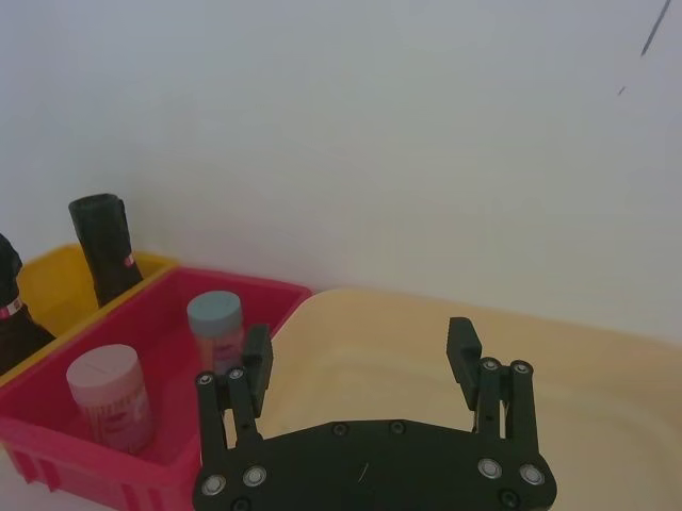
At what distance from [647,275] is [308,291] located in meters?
0.307

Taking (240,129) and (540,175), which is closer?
(540,175)

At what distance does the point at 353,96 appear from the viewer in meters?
0.368

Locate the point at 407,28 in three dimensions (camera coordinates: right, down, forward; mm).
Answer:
(51, -181, 331)

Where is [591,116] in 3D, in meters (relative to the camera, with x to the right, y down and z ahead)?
(0.189, -0.105, 0.314)

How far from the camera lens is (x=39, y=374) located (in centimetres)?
33.5

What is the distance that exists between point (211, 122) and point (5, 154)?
332 millimetres

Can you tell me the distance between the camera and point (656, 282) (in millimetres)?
346

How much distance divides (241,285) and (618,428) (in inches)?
15.10

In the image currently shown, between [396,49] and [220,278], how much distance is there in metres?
0.295

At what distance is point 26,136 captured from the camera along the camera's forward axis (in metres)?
0.521

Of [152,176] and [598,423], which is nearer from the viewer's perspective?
[598,423]

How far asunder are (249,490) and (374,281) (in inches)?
13.52

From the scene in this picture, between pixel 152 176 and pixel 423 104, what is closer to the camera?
pixel 423 104

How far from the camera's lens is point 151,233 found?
0.512m

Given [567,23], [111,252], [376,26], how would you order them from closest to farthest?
1. [567,23]
2. [376,26]
3. [111,252]

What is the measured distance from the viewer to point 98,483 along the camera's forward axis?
0.286 meters

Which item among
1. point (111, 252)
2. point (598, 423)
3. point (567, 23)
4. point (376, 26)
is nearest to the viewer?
point (567, 23)

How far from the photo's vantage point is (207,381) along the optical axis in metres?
0.148

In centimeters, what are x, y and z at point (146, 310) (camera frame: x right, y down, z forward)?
(-20.9, 5.9, 44.3)

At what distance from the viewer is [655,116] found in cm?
30.1

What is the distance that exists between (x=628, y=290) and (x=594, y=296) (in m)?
0.026

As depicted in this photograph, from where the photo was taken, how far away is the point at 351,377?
41.8 centimetres
